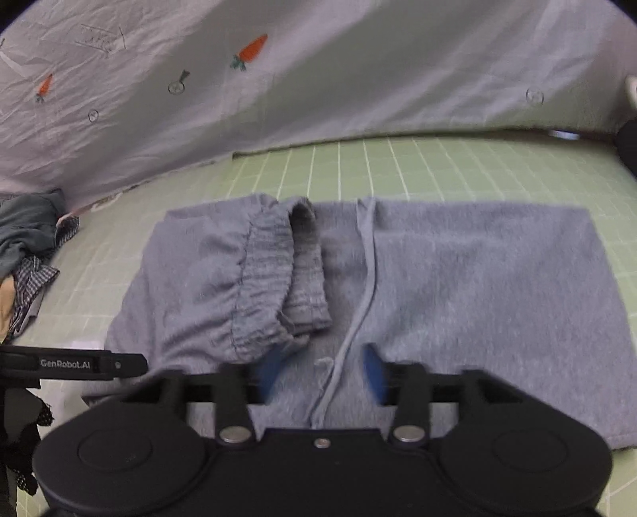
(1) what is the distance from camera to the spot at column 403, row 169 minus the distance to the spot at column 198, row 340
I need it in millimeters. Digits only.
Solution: 152
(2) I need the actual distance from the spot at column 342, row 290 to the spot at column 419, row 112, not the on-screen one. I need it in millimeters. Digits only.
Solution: 333
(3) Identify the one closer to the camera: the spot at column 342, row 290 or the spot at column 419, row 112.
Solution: spot at column 342, row 290
